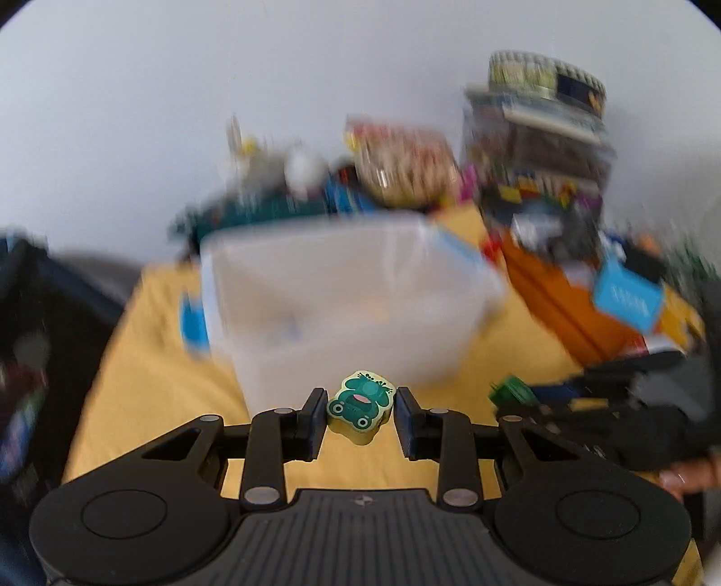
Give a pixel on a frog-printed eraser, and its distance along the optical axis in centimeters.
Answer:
(360, 404), 13.6 centimeters

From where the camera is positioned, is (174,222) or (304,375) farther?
(174,222)

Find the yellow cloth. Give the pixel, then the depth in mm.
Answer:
(148, 374), 322 mm

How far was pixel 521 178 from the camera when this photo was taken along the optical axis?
0.57 meters

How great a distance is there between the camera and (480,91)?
55.5 centimetres

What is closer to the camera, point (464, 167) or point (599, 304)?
point (599, 304)

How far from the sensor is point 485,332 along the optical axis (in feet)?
1.44

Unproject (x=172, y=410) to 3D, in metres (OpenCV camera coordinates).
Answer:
(-0.190, 0.091, 0.293)

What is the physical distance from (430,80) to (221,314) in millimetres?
713

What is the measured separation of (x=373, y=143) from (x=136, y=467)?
703 millimetres

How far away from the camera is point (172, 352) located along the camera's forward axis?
352 mm

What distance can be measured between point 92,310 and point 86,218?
0.805 feet

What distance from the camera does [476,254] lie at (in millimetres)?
330

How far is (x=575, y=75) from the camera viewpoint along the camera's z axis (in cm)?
37.0

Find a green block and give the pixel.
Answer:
[511, 390]

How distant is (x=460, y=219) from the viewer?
542 mm

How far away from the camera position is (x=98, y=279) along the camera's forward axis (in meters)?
0.73

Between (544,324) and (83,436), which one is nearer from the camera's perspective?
(83,436)

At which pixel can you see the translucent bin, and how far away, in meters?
(343,298), 0.419 meters

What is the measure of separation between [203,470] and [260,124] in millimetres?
736

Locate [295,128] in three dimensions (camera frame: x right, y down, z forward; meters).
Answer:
(-0.141, -0.419, 0.638)
